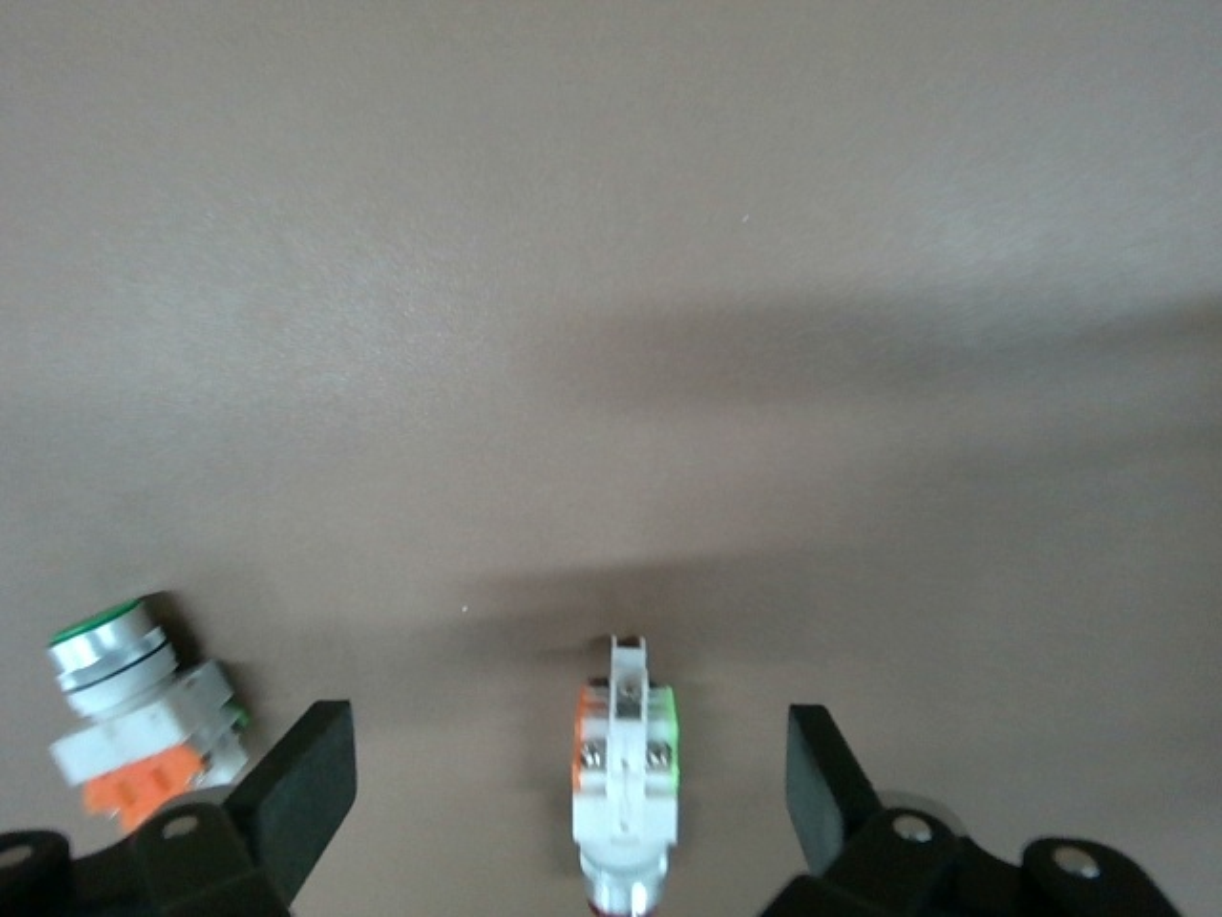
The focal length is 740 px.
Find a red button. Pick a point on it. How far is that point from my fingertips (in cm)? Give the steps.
Where the fingertips would meet: at (570, 746), depth ≈ 16.4 cm
Red button: at (625, 776), depth ≈ 21.0 cm
Forward = object depth − fingertip depth = 21.0 − 16.4 = 4.6 cm
Right of the fingertips ≈ 1.3 cm
Down from the fingertips ≈ 2.6 cm
Distance = √(forward² + right² + down²) = √(4.6² + 1.3² + 2.6²) = 5.4 cm
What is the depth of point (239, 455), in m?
0.23
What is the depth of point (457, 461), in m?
0.23
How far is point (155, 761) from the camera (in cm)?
21.6
